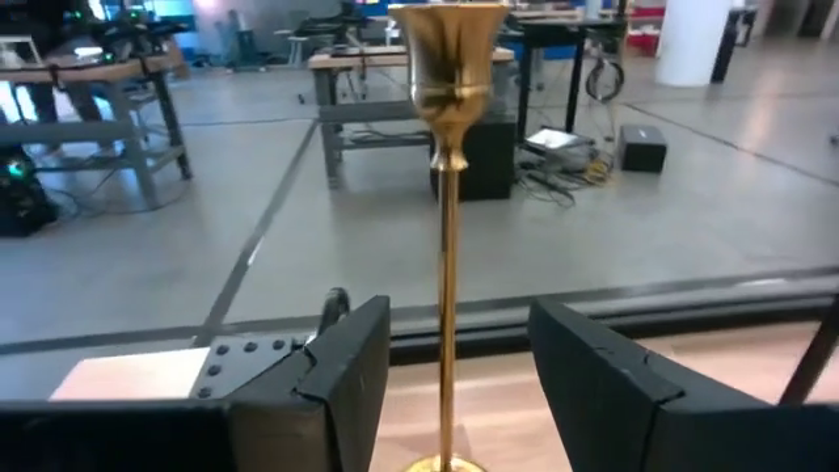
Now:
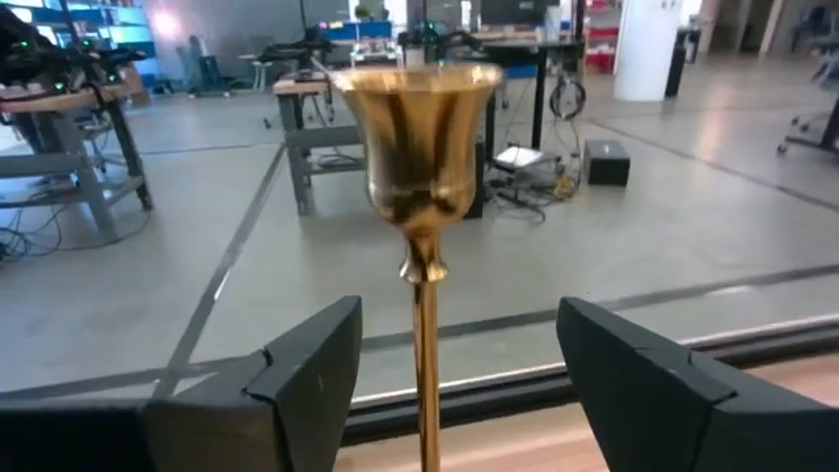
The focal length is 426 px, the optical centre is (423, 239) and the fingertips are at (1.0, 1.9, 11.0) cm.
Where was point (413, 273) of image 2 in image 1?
[441, 162]
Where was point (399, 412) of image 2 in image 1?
[423, 341]
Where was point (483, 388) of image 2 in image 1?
[506, 326]
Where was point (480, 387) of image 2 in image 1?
[503, 325]
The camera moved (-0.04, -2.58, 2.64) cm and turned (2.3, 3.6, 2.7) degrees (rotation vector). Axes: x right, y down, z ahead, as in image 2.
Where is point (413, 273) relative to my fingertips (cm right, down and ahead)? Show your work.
In image 1: (441, 162)
Lens distortion: small
Without the rotation = (441, 162) rotated by (-2.3, -3.6, -2.7) degrees = (411, 179)
Parallax in y = 179 - 273 = -94 px
Pixels from centre = 179 - 239 = -60 px
Depth = (focal length * move down - pixels from centre * move ahead) / parallax = (426 * (-2.58) - (-60) * 2.64) / (-94) = (-1099.08 - (-158.4)) / (-94) = -940.68 / (-94) = 10.0 cm
Right of the camera = (x - centre x) * depth / focal length = (413 - 423) * 10.0 / 426 = -0.2 cm
Down from the camera = (y - centre y) * depth / focal length = (273 - 239) * 10.0 / 426 = 0.8 cm
From the fingertips = (right, down, depth) - fingertips = (-0.2, 0.8, 10.0) - (1.0, 1.9, 11.0) = (-1.2, -1.1, -1.0) cm
Between the fingers? maybe
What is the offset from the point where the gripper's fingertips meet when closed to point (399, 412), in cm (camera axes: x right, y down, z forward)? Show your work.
In image 1: (423, 341)
Lens distortion: small
Without the rotation = (423, 341) rotated by (-2.3, -3.6, -2.7) degrees = (401, 360)
Parallax in y = 360 - 412 = -52 px
Pixels from centre = 360 - 239 = 121 px
Depth = (focal length * move down - pixels from centre * move ahead) / parallax = (426 * (-2.58) - 121 * 2.64) / (-52) = (-1099.08 - 319.44) / (-52) = -1418.52 / (-52) = 27.3 cm
Right of the camera = (x - centre x) * depth / focal length = (399 - 423) * 27.3 / 426 = -1.5 cm
Down from the camera = (y - centre y) * depth / focal length = (412 - 239) * 27.3 / 426 = 11.1 cm
From the fingertips = (right, down, depth) - fingertips = (-1.5, 11.1, 27.3) - (1.0, 1.9, 11.0) = (-2.5, 9.2, 16.3) cm
Between the fingers? no
